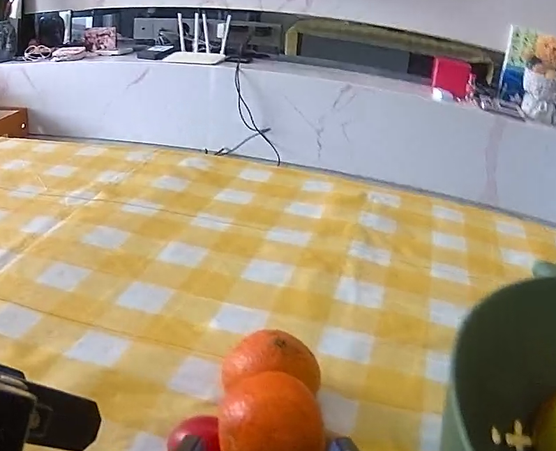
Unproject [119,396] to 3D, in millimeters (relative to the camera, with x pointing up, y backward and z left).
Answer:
(-82, -237, 78)

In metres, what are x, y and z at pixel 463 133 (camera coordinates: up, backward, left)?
(0.310, -1.586, -0.584)

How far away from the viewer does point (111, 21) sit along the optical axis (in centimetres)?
201.7

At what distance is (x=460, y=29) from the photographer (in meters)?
1.684

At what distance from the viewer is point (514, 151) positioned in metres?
1.557

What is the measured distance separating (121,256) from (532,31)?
1750 millimetres

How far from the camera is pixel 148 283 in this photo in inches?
13.05

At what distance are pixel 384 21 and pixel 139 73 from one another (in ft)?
2.863

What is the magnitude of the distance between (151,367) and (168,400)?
2.6 centimetres

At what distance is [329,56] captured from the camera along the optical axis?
1.868 metres

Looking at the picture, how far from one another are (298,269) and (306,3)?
65.48 inches

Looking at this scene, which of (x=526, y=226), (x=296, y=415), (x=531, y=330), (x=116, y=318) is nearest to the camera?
(x=296, y=415)

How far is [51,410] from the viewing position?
0.432 feet

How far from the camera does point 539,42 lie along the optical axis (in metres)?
1.577

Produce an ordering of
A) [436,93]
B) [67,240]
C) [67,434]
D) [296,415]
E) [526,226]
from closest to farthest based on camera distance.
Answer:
1. [67,434]
2. [296,415]
3. [67,240]
4. [526,226]
5. [436,93]

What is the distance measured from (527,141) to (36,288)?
1582 mm

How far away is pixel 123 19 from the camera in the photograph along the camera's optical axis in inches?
78.74

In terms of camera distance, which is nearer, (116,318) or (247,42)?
(116,318)

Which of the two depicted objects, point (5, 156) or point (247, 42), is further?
point (247, 42)

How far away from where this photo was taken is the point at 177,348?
10.83 inches

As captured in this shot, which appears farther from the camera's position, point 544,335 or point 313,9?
point 313,9

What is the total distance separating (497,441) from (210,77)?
1654 mm

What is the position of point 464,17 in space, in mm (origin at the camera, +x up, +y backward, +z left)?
(754, -1659, -643)
